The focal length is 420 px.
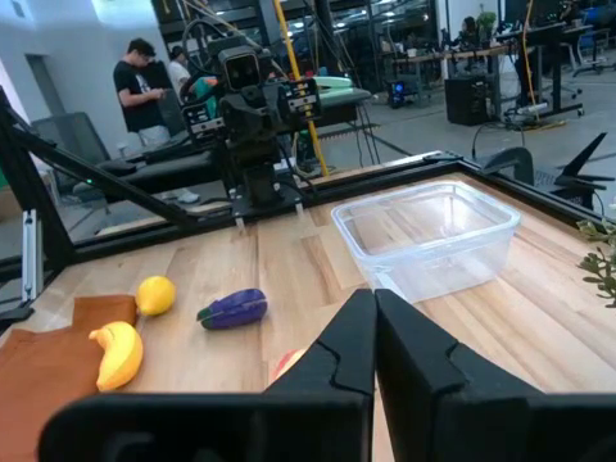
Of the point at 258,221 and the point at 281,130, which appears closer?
the point at 281,130

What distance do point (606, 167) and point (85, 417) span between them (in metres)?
3.437

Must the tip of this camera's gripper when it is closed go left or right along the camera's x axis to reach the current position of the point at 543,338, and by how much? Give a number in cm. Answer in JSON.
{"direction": "right", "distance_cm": 17.8}

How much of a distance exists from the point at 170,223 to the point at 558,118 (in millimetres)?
4233

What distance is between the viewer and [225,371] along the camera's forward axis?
0.387 meters

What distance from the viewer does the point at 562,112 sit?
380.5 centimetres

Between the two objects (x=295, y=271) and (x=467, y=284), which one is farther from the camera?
(x=295, y=271)

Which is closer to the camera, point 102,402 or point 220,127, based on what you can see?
point 102,402

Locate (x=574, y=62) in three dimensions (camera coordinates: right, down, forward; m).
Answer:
(3.255, -2.064, 4.796)

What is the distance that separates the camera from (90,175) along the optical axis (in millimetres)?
708

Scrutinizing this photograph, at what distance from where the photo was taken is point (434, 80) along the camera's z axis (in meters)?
4.722

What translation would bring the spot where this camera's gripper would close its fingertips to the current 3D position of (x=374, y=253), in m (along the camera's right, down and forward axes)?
(0.069, 0.010, 0.432)

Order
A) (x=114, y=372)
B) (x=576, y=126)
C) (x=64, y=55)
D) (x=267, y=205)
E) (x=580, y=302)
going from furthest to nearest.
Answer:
1. (x=64, y=55)
2. (x=576, y=126)
3. (x=267, y=205)
4. (x=114, y=372)
5. (x=580, y=302)

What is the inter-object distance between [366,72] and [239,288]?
4522 mm

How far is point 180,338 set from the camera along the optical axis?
45.8 centimetres

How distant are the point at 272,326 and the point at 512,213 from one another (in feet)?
0.896

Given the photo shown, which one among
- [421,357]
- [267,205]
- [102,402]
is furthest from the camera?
[267,205]

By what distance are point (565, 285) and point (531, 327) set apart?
0.079m

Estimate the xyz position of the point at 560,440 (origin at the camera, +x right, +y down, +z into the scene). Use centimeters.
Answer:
(2.2, 1.8, 3.4)

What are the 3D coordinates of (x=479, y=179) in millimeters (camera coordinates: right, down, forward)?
(301, -91, 704)

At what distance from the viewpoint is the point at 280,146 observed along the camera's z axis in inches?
28.57

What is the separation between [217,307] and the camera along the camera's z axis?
0.445m

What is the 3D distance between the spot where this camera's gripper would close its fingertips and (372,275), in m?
0.282

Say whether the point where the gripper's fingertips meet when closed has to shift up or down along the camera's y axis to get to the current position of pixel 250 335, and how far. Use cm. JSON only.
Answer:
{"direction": "down", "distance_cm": 8.8}

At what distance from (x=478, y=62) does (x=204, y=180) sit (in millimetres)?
4058

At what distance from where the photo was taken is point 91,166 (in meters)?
0.714

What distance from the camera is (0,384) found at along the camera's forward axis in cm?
44.6
